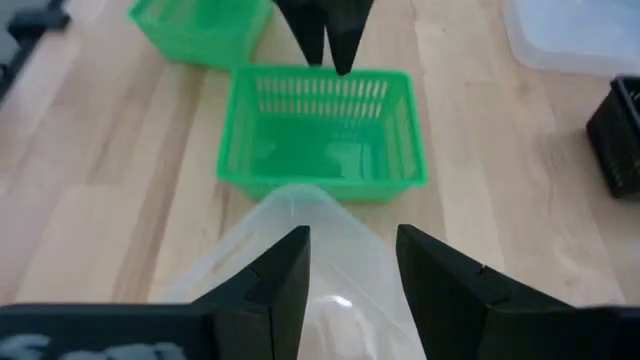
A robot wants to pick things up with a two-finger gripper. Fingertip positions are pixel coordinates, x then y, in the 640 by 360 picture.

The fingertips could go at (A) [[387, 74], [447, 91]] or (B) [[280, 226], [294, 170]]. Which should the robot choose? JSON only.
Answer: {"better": "B", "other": "misses"}

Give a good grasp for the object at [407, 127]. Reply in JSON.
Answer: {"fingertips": [[299, 226], [333, 170]]}

